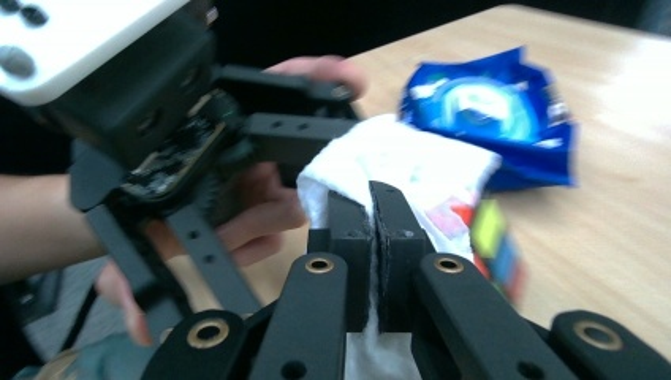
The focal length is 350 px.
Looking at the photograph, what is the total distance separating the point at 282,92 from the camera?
0.136m

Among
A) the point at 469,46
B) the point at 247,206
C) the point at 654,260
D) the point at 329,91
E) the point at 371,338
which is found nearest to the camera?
the point at 371,338

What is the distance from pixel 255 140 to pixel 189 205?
0.034 meters

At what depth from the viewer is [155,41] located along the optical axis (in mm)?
87

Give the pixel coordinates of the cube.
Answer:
(496, 238)

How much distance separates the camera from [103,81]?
0.081 meters

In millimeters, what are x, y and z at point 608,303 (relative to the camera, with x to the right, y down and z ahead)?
(157, 65, 195)

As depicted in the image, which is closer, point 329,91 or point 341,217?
point 341,217

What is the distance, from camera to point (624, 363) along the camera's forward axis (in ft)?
0.159

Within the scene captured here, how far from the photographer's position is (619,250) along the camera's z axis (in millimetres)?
218

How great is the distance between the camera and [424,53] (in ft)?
1.593

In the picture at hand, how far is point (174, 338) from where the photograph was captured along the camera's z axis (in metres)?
0.052

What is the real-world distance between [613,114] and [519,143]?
0.160 m

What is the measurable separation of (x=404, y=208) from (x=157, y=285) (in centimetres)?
7.5

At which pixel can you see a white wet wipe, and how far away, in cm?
(396, 170), 10.4 cm

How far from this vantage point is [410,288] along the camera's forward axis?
0.076 m

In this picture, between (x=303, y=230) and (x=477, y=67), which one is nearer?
(x=303, y=230)

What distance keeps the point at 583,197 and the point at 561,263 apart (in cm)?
6.8

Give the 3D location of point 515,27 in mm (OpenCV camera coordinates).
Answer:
(265, -238, 501)
